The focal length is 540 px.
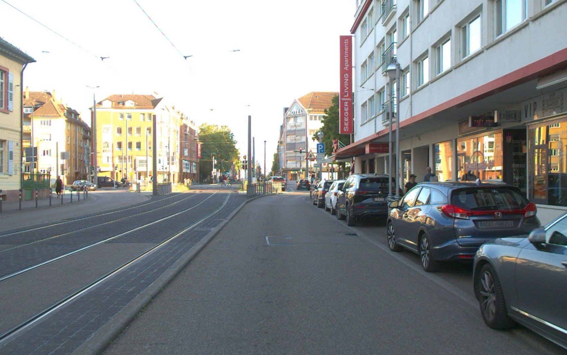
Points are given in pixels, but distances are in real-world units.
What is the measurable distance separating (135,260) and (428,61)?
17.3 m

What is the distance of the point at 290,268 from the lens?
9399 mm

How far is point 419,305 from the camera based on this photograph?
672 centimetres

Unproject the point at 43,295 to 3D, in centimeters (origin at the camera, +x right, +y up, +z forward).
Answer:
(-301, -141, 677)

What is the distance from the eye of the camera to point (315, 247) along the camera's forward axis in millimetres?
12461

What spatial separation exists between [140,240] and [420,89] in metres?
16.0

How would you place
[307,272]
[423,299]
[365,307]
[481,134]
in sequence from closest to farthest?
[365,307] < [423,299] < [307,272] < [481,134]

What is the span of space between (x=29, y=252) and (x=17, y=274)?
8.72ft

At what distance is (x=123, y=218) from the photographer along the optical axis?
2045 cm

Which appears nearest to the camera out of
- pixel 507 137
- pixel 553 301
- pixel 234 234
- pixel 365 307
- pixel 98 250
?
pixel 553 301

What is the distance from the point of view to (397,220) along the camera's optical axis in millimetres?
11398

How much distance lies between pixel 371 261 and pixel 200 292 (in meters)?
4.03

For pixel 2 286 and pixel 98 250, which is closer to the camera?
pixel 2 286

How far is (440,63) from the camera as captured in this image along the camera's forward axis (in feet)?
75.0

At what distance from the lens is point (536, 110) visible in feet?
44.9

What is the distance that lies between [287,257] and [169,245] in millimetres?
2862

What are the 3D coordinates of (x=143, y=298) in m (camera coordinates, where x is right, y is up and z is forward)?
(-1.71, -1.41, 6.61)

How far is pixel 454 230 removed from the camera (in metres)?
8.30

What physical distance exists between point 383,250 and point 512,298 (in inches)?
262

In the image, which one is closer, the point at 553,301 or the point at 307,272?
the point at 553,301

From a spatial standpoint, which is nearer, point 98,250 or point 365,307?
point 365,307

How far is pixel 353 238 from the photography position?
46.6 ft

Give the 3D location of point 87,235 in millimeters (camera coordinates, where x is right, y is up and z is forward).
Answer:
(-5046, -1430, 13945)
